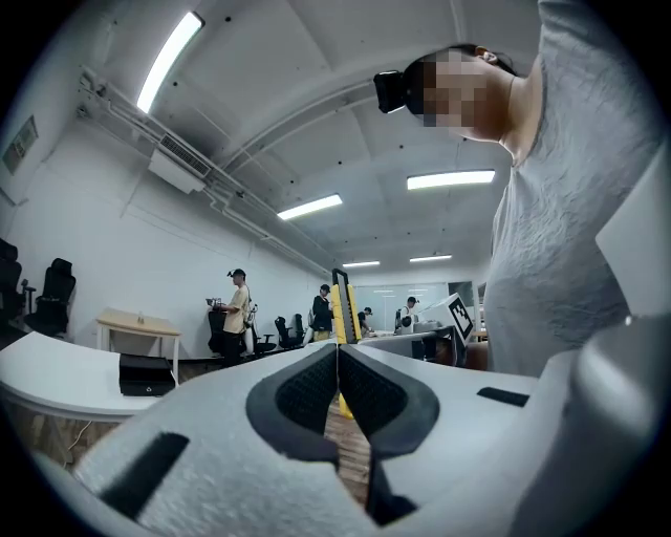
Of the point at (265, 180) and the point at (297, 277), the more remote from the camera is the point at (297, 277).
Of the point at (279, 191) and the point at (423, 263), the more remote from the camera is the point at (423, 263).
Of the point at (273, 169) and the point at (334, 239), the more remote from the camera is the point at (334, 239).
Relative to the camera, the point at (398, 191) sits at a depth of 283 cm.
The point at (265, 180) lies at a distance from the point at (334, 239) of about 255 cm.
